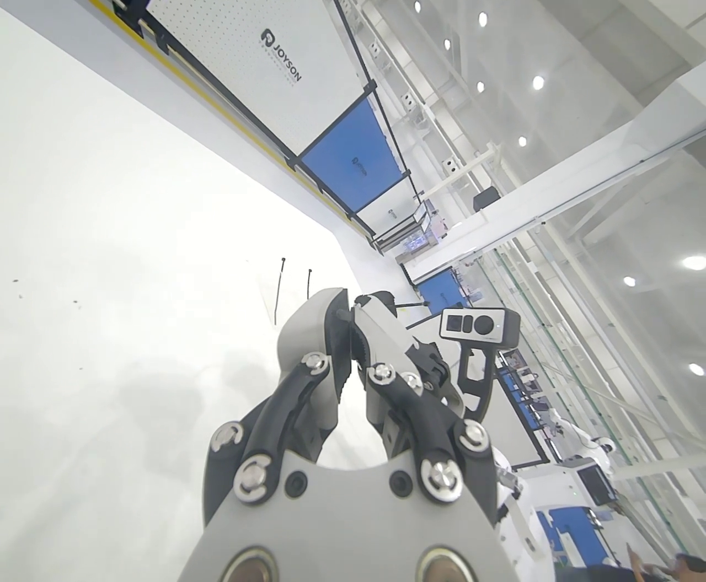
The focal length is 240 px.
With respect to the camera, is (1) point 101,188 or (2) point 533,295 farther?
(2) point 533,295

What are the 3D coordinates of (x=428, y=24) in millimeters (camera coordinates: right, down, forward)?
(1298, -4065, 3722)

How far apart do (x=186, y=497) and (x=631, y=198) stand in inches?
162.13

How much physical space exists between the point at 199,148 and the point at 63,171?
0.205m

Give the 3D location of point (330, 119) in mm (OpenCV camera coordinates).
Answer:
(-100, -1420, 2010)

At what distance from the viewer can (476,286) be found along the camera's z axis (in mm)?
4007

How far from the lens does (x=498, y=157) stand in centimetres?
350.7

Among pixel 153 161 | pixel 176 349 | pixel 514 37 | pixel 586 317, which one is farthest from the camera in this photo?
pixel 586 317

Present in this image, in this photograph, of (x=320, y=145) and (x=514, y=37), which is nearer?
(x=320, y=145)

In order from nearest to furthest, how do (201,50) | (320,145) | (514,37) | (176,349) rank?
(176,349) → (201,50) → (320,145) → (514,37)

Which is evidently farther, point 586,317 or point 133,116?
point 586,317

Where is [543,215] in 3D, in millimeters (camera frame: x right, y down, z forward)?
(1929, -742, 2364)

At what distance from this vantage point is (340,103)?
6.325ft

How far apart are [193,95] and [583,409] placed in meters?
5.980

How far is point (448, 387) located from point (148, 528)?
0.735 ft

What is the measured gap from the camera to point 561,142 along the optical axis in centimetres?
283.6

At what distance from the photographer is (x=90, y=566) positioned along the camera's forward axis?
0.134 m

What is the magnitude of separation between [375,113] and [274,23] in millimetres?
968

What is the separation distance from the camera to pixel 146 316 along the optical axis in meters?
0.211

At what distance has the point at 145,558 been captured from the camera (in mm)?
153

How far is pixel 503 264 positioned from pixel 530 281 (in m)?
0.471

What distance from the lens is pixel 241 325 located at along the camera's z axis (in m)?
0.296

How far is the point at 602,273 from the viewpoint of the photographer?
3.310 meters
